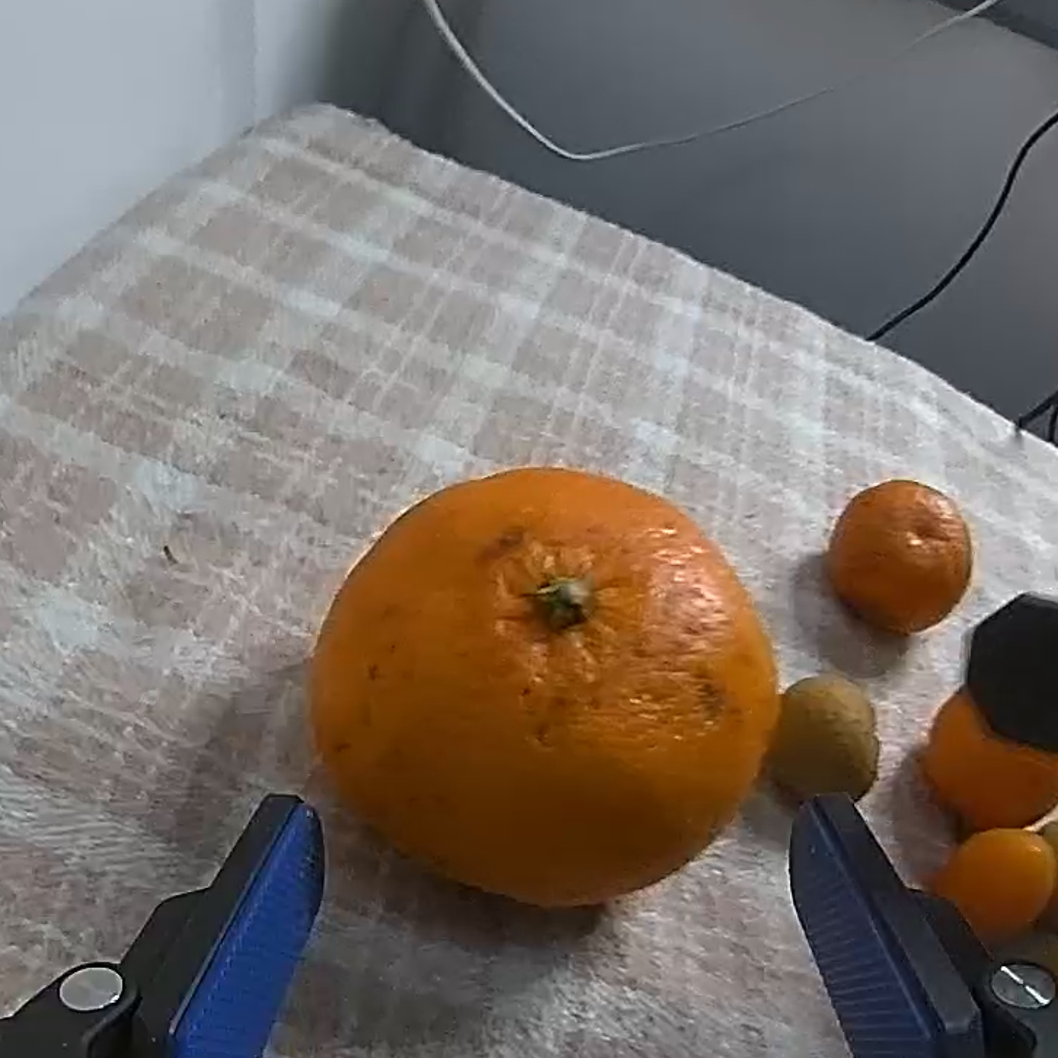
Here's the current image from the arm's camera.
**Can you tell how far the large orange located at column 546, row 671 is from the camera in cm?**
11.5 centimeters

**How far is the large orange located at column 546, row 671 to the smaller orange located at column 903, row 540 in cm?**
12.8 centimeters

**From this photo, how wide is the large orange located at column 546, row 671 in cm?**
6.5 centimeters

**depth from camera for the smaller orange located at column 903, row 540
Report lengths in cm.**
20.8 centimeters

